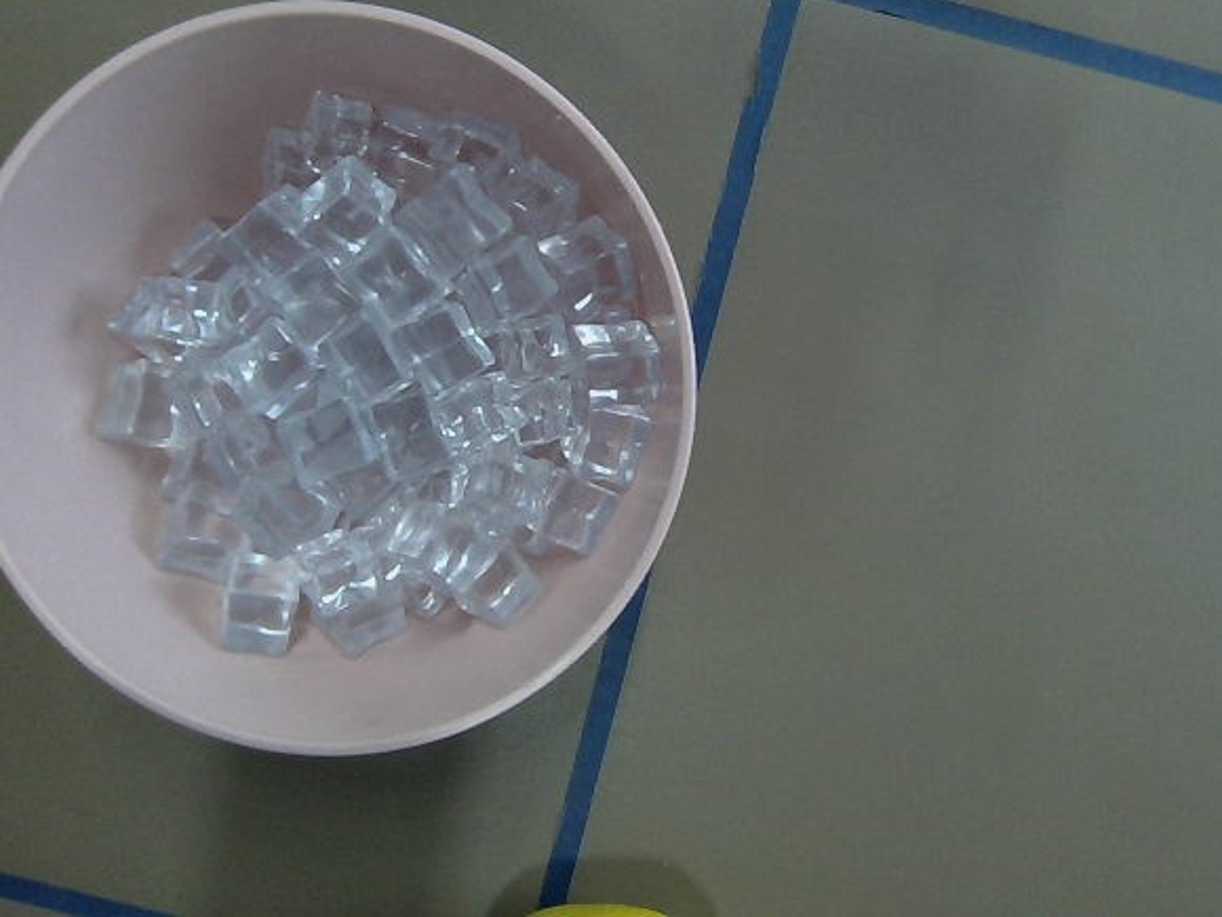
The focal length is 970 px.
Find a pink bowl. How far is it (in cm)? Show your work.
Position in the image: (148, 148)
Edge pixels: (347, 3), (347, 753)
Size in the image = 753 - 3 = 750 px
True size ≈ 20.0 cm
Distance = focal length × true size / size in the image = 970 × 20.0 / 750 = 25.9 cm
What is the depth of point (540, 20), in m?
0.35
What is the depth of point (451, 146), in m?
0.30
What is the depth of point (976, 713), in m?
0.36
